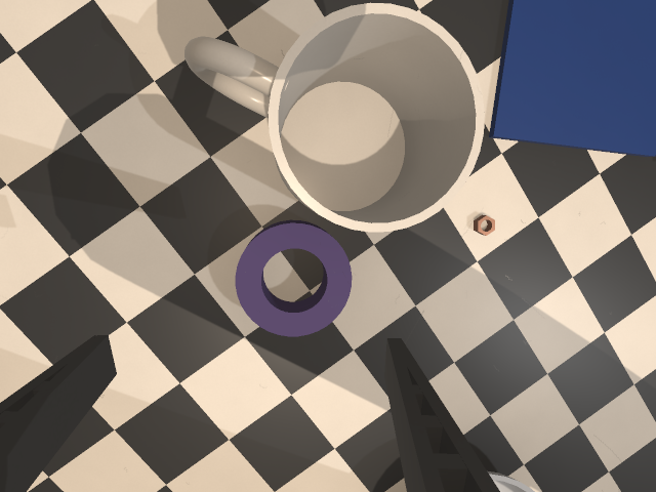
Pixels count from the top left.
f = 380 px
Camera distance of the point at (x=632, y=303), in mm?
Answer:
That's 229 mm.
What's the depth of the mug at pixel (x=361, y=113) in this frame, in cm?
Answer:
Maybe 19.1 cm.
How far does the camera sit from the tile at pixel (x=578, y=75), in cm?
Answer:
It's 20.0 cm away.
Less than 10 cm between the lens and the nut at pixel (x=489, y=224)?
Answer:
No
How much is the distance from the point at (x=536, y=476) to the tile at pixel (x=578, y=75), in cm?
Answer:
Around 23.8 cm, point to point.
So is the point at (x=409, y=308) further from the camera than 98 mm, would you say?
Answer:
Yes
